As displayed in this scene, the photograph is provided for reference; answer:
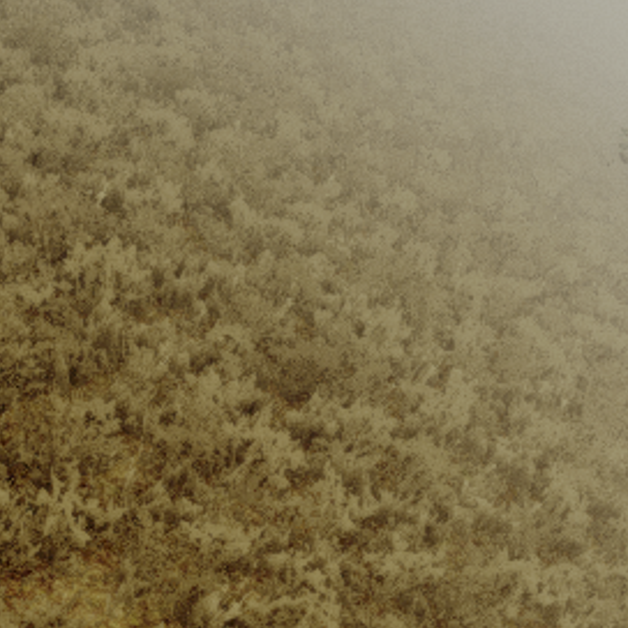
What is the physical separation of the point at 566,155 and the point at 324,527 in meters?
13.4

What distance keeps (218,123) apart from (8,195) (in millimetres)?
4130

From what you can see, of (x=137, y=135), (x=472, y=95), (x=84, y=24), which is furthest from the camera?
(x=472, y=95)

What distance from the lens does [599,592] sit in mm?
5916

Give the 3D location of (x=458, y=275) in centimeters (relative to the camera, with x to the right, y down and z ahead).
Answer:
(187, -48, 921)

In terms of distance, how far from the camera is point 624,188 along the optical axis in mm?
17056

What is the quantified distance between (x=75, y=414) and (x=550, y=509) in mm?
4111

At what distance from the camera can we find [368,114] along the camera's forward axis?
1296 cm

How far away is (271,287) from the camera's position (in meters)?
7.58

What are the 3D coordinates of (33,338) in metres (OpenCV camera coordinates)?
(-2.03, 0.20, 6.17)

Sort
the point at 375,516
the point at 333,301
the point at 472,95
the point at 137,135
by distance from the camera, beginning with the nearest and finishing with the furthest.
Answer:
the point at 375,516 < the point at 333,301 < the point at 137,135 < the point at 472,95

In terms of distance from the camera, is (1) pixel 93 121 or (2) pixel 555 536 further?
(1) pixel 93 121

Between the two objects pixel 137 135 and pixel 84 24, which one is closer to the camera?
pixel 137 135

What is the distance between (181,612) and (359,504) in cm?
177

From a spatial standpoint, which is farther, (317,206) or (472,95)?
(472,95)

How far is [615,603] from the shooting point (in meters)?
5.78

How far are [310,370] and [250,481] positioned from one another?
134 centimetres

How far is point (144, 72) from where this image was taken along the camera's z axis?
36.6ft

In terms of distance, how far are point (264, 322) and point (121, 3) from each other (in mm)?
8282

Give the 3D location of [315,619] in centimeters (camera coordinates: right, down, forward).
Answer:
(4, 194, 468)

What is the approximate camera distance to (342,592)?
5.26 meters

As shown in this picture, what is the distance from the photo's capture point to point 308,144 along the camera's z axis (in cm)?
1111

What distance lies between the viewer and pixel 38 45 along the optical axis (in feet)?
33.5
